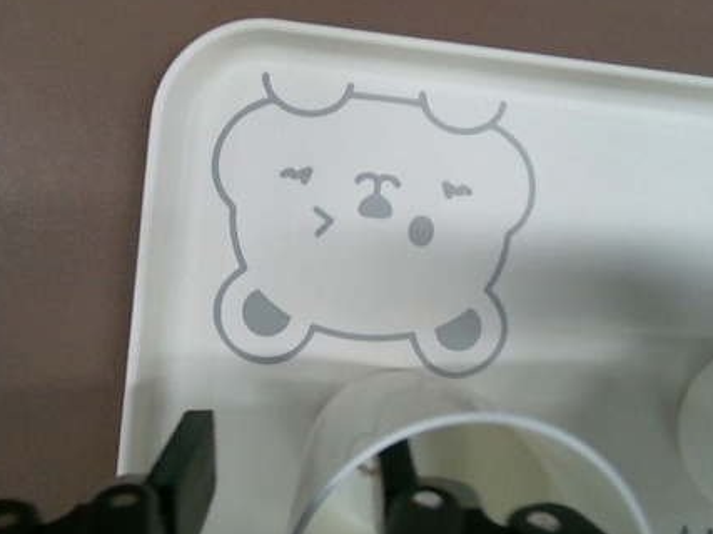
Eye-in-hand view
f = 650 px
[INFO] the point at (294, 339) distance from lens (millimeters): 205
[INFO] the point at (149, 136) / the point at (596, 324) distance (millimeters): 158
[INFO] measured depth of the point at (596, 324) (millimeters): 219
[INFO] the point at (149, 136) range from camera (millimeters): 198
